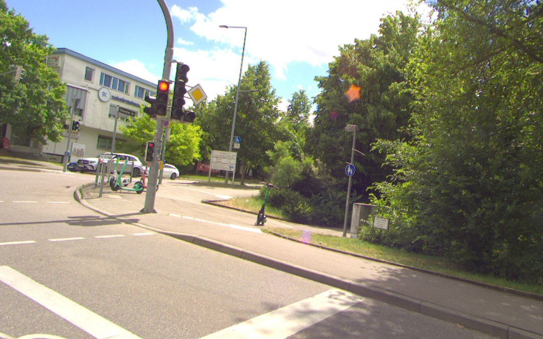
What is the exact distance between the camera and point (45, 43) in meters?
34.4

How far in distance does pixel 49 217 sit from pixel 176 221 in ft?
7.95

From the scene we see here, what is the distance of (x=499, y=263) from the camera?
23.5ft

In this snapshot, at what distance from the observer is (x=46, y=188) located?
1324cm

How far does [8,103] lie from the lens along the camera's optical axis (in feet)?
112

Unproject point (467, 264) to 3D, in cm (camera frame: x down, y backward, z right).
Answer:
(191, -779, 410)

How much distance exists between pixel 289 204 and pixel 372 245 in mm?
7916

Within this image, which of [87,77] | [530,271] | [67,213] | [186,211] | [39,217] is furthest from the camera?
[87,77]

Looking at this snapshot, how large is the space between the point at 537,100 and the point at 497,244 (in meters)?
3.10

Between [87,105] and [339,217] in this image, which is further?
[87,105]

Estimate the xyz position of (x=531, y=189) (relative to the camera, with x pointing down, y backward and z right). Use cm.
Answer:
(37, -706, 500)

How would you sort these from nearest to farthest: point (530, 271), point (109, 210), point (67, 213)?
point (530, 271) → point (67, 213) → point (109, 210)

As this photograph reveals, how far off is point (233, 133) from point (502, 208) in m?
20.2

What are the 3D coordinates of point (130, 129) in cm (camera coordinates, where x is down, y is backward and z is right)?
(-409, -4409, -1494)

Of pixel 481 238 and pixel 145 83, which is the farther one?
pixel 145 83

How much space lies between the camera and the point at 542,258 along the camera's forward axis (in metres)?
7.03

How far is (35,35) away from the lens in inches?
1252

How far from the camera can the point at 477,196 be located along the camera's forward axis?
7.19m

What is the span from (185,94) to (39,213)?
13.1ft

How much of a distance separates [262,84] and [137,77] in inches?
977

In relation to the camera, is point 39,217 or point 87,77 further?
point 87,77

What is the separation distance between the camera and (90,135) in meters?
44.5

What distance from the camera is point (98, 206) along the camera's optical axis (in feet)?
34.1
